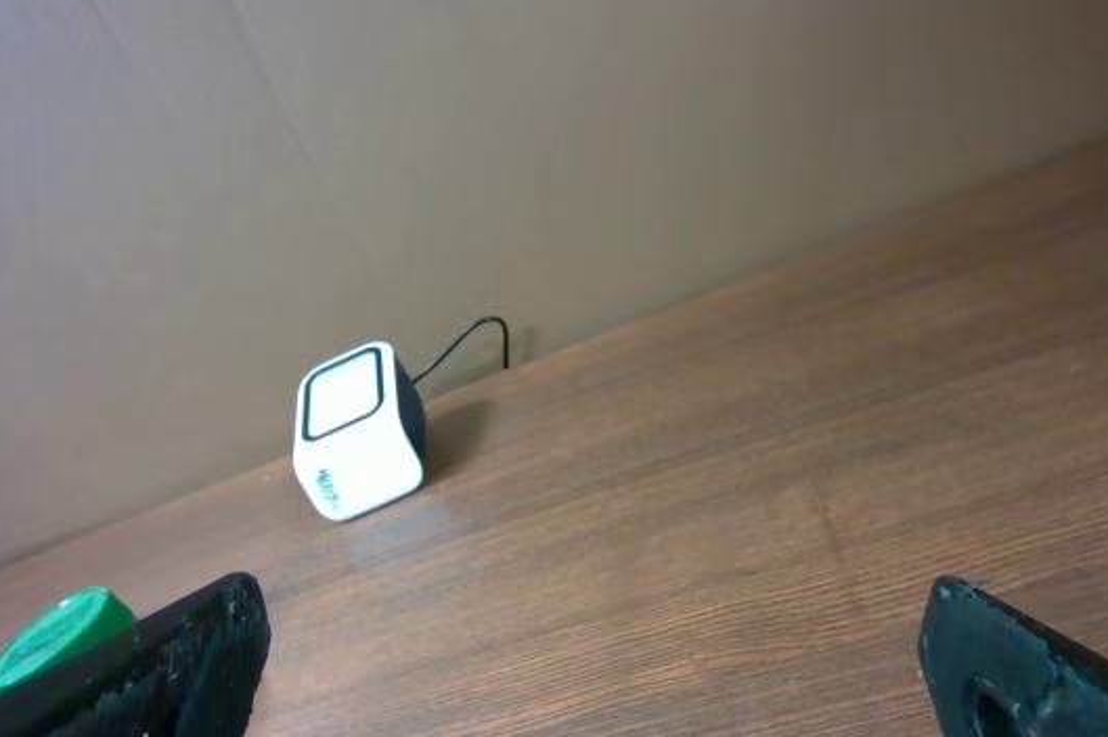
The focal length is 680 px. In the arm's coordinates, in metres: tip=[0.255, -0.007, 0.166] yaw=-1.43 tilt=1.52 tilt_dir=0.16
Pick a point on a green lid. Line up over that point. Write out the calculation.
Green lid: pixel (91, 614)
Going straight down, the gripper lands: below the image
Gap right in the image: about -0.346 m
Gap up in the image: about 0.198 m
Image right, in the arm's axes = (cos(yaw), sin(yaw)) = (cos(-1.43), sin(-1.43)) = (0.140, -0.990)
Image up, in the arm's axes = (-sin(yaw), cos(yaw)) = (0.990, 0.140)
Move = gap right * image right + gap up * image up = -0.346 * (0.140, -0.990) + 0.198 * (0.990, 0.140) = (0.148, 0.370) m
Goal = tip + move = (0.255, -0.007) + (0.148, 0.370) = (0.403, 0.363) m
Length of the move = sqrt(0.148^2 + 0.370^2) = 0.399 m
Already lined up (within 0.02 m)? 0.399 >= 0.02, so no
